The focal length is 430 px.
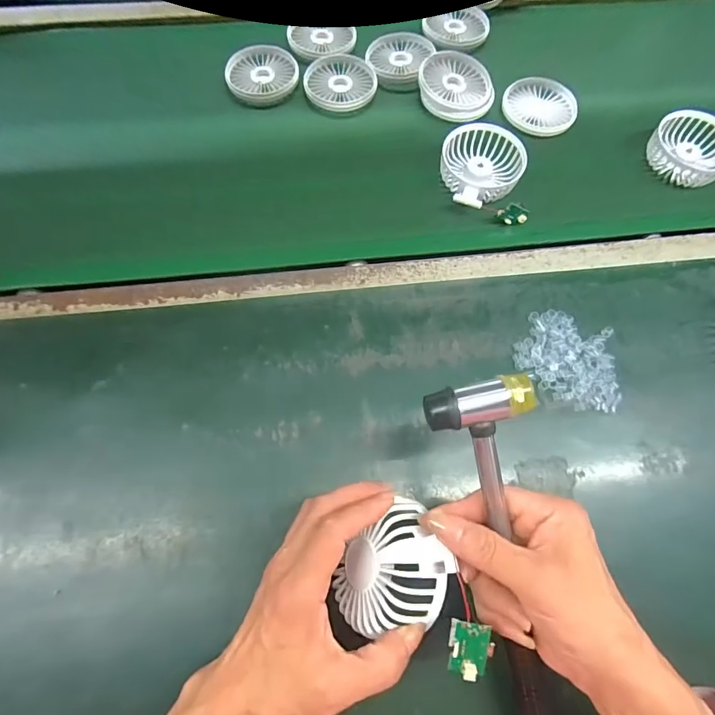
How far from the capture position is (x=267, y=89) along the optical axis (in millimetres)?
522

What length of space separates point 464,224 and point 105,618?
0.474m

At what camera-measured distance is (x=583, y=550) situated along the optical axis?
23.2cm

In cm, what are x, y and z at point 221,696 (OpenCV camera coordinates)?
(-7.6, 19.0, 23.9)

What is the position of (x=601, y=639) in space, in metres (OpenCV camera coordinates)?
(0.124, 0.143, 0.217)

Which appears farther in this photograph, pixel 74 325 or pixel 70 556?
pixel 74 325

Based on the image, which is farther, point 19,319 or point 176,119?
point 176,119

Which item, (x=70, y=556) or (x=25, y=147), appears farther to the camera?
(x=25, y=147)

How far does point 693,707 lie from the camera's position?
0.215 meters

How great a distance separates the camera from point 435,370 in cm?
38.8

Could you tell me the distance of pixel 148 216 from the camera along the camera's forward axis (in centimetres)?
50.0

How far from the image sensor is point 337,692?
0.225m

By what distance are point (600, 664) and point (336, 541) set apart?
0.148 m

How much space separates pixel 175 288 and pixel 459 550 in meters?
0.337

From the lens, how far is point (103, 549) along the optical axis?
32.5 cm

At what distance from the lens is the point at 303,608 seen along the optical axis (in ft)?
0.781

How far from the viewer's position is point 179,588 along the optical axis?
0.319 meters

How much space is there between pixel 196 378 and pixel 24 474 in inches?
5.86

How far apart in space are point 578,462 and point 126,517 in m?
0.372

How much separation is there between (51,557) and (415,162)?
50.0 cm

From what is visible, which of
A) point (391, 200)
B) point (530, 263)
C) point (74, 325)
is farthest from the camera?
point (391, 200)

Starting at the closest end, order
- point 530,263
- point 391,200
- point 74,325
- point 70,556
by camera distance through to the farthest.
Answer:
point 70,556 < point 74,325 < point 530,263 < point 391,200

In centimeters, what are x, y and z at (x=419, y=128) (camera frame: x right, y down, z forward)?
(7.2, -26.6, 49.6)
